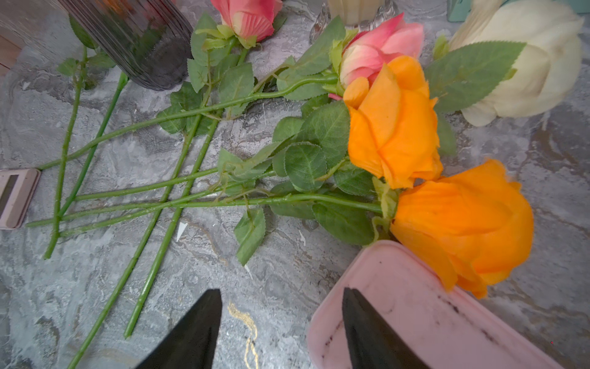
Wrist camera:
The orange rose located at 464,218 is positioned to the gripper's right.
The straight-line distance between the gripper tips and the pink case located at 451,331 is 9.7 centimetres.
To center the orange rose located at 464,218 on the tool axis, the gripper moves 9.0 centimetres to the right and 2.7 centimetres up.
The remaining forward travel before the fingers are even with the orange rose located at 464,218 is 2.3 centimetres.
